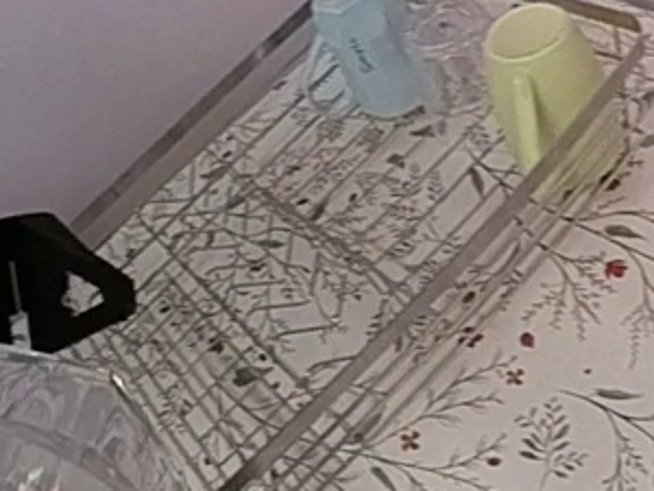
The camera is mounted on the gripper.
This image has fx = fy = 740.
point (635, 247) depth from viewpoint	18.2 inches
point (578, 376) / point (380, 306) distance	6.2 inches
estimated depth of point (31, 9)	25.8 inches
point (578, 376) distance from viewpoint	16.9 inches
